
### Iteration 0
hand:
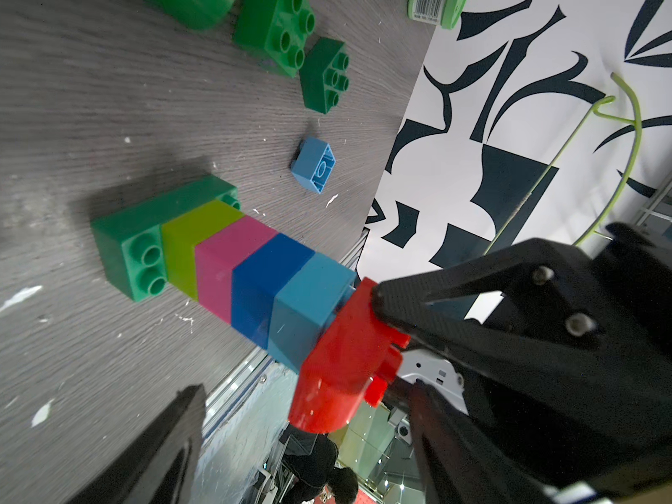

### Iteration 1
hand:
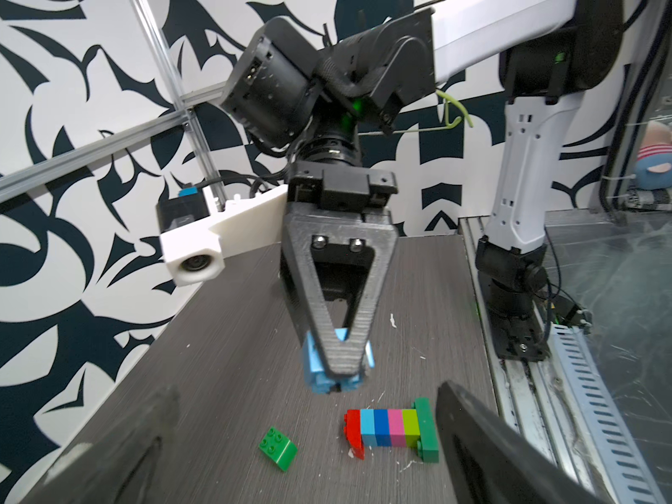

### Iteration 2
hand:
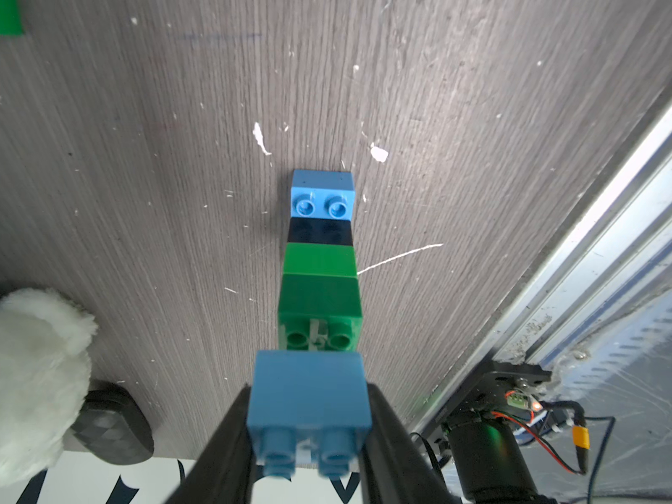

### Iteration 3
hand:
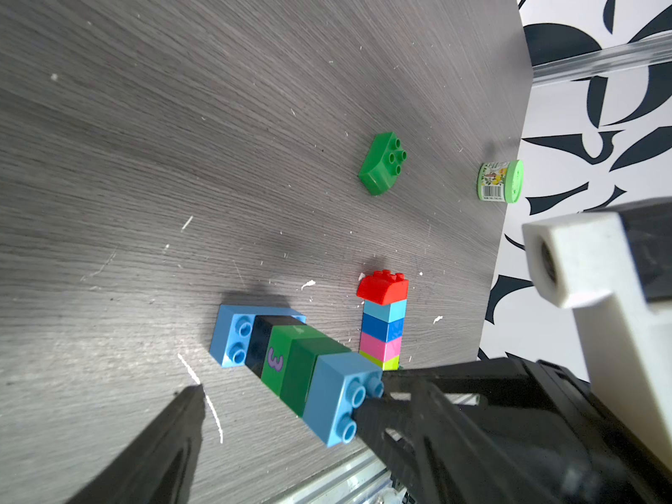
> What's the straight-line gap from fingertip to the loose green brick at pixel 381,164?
roughly 8.4 in
